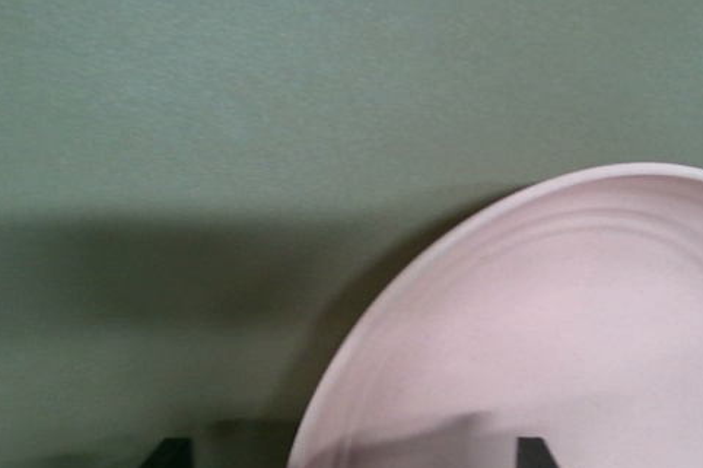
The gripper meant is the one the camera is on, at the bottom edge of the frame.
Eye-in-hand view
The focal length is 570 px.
required lateral move for the pink plate located at (638,315) - Right.
end effector to the pink plate located at (638,315) axial - 0.9 in.
